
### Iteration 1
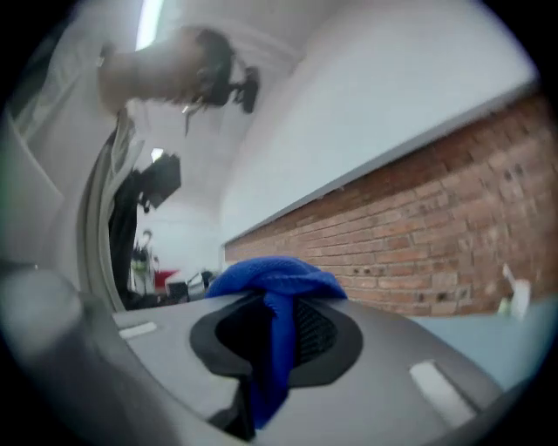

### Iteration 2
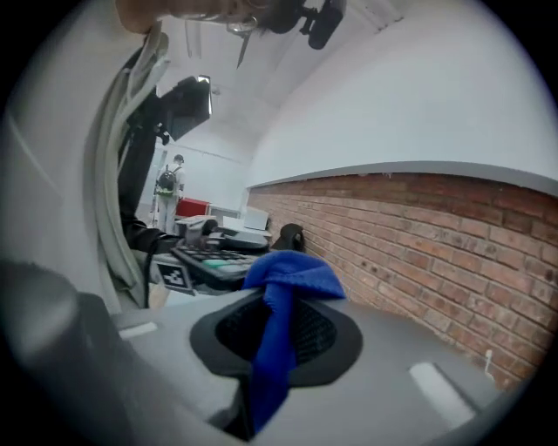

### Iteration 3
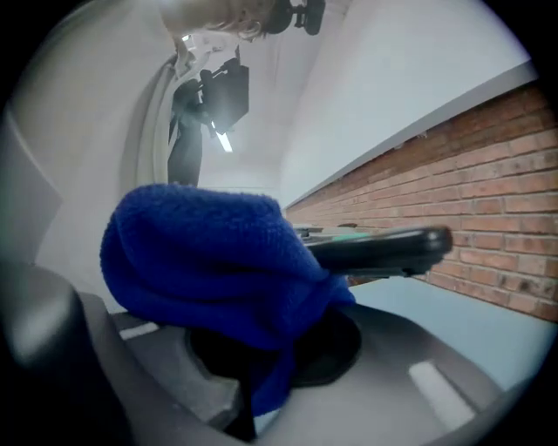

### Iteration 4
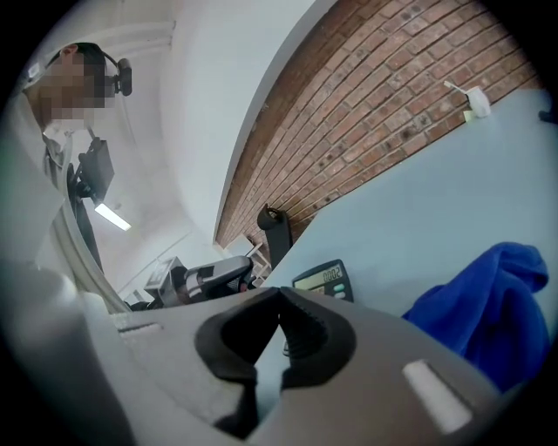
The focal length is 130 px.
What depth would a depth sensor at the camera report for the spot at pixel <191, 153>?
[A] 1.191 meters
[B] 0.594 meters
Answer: A
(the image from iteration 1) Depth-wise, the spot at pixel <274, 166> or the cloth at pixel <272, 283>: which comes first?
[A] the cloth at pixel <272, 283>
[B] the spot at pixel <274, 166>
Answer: A
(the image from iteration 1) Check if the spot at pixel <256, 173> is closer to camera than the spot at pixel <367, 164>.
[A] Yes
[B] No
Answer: B
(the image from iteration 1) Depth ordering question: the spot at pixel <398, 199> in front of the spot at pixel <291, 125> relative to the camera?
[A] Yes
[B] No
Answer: A
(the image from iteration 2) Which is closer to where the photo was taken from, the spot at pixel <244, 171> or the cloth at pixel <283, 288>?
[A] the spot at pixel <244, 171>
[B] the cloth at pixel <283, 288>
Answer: B
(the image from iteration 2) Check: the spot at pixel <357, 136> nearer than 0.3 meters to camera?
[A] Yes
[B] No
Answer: B
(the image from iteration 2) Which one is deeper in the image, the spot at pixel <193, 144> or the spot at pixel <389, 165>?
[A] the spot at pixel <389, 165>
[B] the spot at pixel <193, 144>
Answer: B
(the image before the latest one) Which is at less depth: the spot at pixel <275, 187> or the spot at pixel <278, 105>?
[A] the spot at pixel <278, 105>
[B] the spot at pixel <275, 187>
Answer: A
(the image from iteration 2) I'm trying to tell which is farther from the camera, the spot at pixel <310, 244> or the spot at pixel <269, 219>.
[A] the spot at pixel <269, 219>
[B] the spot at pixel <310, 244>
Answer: A
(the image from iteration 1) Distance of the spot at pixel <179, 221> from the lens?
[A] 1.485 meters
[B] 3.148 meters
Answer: B
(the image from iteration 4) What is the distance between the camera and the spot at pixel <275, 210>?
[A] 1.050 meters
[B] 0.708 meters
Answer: A
